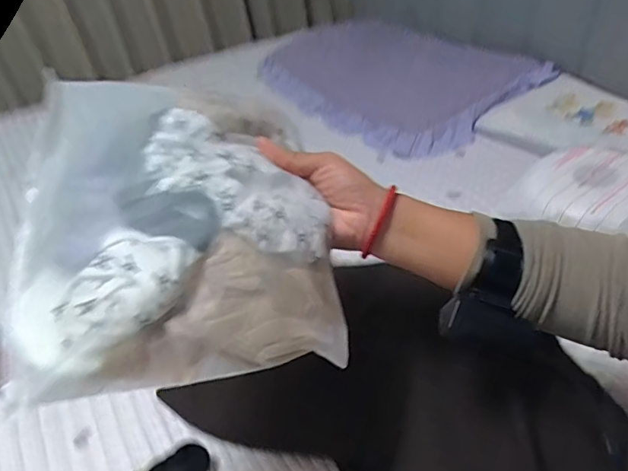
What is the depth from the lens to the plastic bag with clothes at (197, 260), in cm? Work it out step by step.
Edges: (4, 321), (345, 321)
Real size parallel to the image plane ≈ 24.3 cm
Size in pixels = 345 - 4 = 341 px
Focal length ≈ 490 px
Depth = focal length · real size / size in pixels = 490 · 24.3 / 341 = 34.9 cm
